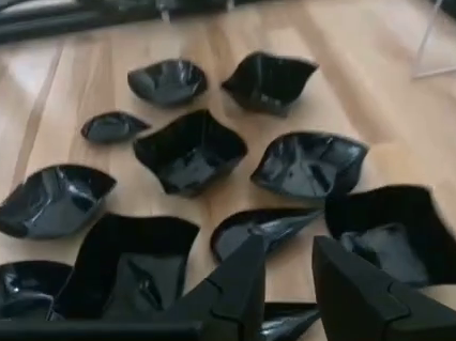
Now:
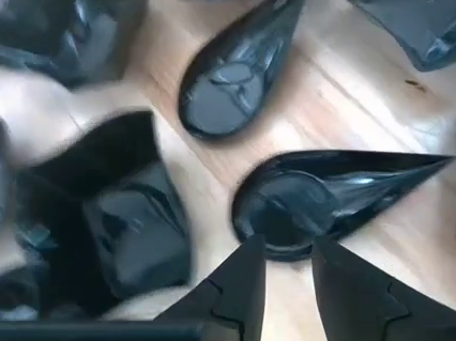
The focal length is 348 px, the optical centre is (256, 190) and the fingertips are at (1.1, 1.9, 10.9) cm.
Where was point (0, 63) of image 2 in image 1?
[135, 152]
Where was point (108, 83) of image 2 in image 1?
[184, 196]
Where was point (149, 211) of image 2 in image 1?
[161, 278]
